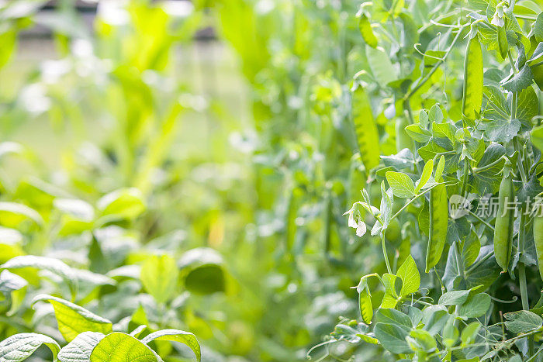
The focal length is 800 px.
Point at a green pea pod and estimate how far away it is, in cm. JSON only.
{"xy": [437, 217], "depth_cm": 56.4}
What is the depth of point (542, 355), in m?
0.586
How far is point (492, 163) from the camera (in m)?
0.563
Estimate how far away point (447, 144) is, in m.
0.572
